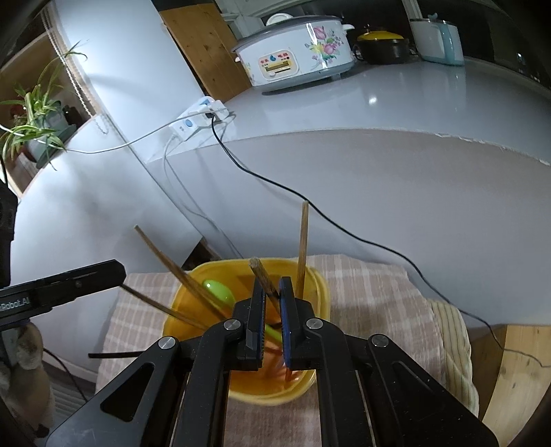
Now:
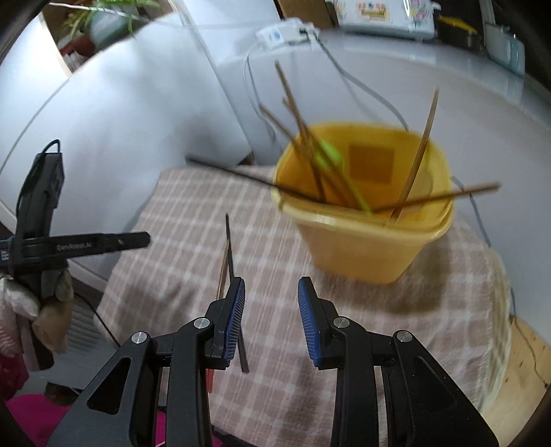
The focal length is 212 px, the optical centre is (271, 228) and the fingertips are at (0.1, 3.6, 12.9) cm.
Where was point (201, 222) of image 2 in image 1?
[156, 331]
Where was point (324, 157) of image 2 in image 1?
[212, 296]
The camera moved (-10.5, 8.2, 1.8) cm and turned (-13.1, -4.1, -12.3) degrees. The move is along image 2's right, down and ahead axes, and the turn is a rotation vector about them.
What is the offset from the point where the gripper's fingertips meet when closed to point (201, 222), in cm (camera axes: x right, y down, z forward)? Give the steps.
Match in image 1: (156, 331)
Lens distortion: too large to triangulate
Depth: about 36.3 cm
Right of the camera: about -12.4 cm
Down from the camera: about -1.0 cm
Offset = (right, down, depth) - fingertips = (-12.4, -1.0, 36.3) - (0.1, 3.6, 12.9) = (-12.5, -4.6, 23.4) cm
Between the fingers? no
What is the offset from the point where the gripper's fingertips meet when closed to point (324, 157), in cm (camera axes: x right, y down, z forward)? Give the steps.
Match in image 1: (212, 296)
Lens distortion: too large to triangulate
Depth: about 19.5 cm
Right of the camera: about 5.2 cm
Down from the camera: about -6.9 cm
Offset = (right, down, depth) - fingertips = (5.2, -6.9, 19.5) - (0.1, 3.6, 12.9) = (5.1, -10.5, 6.6) cm
Between the fingers? no
